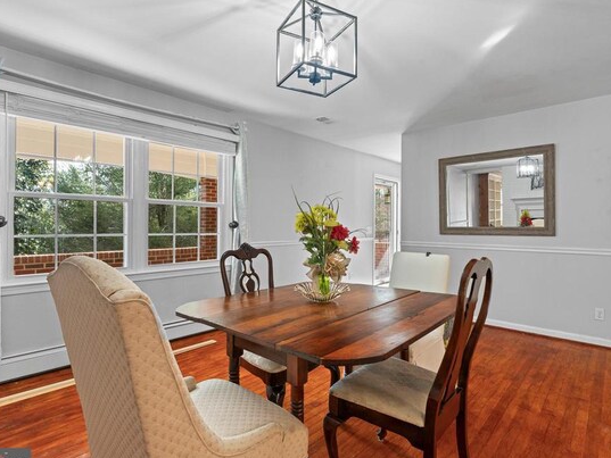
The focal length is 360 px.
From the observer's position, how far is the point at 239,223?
12.8 ft

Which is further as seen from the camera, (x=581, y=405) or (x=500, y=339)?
(x=500, y=339)

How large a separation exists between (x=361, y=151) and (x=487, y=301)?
4.81 m

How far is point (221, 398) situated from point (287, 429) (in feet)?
1.10

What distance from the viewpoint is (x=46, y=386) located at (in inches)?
100

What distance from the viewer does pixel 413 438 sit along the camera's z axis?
131cm

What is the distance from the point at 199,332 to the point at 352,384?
2600 mm

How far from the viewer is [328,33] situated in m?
2.27

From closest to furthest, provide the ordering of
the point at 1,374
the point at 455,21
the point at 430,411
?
1. the point at 430,411
2. the point at 455,21
3. the point at 1,374

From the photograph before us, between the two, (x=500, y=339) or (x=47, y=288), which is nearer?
(x=47, y=288)

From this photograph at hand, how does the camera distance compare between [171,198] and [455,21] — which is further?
[171,198]

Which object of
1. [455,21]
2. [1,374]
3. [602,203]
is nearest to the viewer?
[455,21]

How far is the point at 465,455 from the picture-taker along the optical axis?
148 centimetres

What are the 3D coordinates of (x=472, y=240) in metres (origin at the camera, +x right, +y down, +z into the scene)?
(1.96, 0.13, 4.11)

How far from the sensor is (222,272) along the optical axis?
2283 millimetres

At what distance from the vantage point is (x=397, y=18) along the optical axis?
2.12m

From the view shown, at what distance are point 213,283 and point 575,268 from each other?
3.69m

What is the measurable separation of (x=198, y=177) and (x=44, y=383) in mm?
2185

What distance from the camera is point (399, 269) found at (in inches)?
108

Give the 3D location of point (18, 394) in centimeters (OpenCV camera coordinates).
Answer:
(-190, 110, 242)

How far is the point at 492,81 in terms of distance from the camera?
2.98 meters

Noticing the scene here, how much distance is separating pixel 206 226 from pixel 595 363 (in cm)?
382

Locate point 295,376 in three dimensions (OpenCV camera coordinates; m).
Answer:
(-0.04, 0.54, 1.30)
